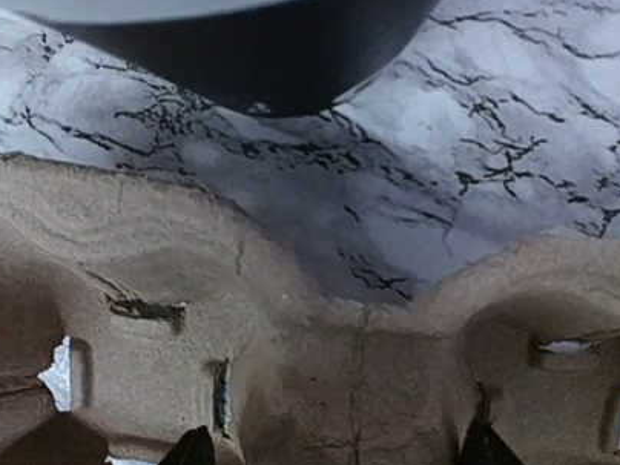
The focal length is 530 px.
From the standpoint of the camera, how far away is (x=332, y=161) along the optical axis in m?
0.13

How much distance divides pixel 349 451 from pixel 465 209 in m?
0.07

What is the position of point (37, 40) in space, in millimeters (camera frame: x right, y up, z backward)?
(-81, 55, -134)

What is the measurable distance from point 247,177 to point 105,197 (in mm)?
46

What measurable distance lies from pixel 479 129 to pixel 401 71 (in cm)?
2.5

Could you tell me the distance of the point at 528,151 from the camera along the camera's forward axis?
12.6cm

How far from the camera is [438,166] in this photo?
128 millimetres

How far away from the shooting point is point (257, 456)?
8.7 centimetres

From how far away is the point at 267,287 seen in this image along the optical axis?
0.304 feet

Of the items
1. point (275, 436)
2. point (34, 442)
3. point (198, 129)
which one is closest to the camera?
point (275, 436)

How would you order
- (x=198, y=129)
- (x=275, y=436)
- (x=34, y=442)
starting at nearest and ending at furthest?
(x=275, y=436) → (x=34, y=442) → (x=198, y=129)

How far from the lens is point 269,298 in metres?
0.09

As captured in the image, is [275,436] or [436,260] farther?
[436,260]

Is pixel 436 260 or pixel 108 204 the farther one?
pixel 436 260

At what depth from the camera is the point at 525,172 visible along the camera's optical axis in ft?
0.41

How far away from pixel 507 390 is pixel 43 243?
108 mm

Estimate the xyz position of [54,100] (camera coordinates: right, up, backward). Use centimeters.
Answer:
(-7.3, 3.6, -13.5)

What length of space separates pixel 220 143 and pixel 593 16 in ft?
0.35

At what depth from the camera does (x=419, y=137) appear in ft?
0.42

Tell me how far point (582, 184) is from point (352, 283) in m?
0.07

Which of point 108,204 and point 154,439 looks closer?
point 108,204

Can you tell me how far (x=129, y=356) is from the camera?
0.413 feet

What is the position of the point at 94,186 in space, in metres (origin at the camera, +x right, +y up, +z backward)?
(-0.039, 0.008, -0.091)
